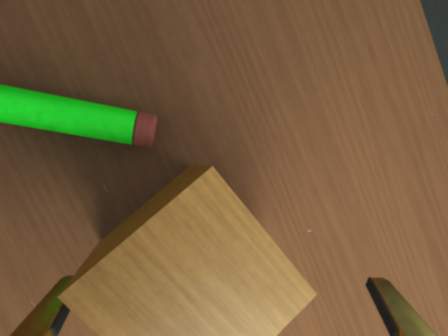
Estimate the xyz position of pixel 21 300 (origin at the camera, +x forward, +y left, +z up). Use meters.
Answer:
(0.125, 0.090, -0.059)

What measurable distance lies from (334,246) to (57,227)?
0.142 metres

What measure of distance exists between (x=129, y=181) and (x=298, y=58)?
0.357 feet

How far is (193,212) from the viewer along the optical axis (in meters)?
0.085

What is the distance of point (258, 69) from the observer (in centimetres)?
14.7

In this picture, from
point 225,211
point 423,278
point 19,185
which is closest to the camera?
point 225,211

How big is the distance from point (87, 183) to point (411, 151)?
0.180 meters

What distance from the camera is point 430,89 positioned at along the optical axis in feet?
0.561

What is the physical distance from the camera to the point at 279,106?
150mm

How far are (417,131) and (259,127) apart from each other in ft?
0.327

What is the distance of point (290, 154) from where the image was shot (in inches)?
5.98

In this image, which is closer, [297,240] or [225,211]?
[225,211]

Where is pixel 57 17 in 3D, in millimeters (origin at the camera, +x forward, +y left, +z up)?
(126, 74, 67)

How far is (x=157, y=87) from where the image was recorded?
0.136 meters

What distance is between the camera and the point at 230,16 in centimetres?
14.3

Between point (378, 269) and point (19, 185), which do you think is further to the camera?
point (378, 269)

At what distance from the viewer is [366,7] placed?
16.0 cm
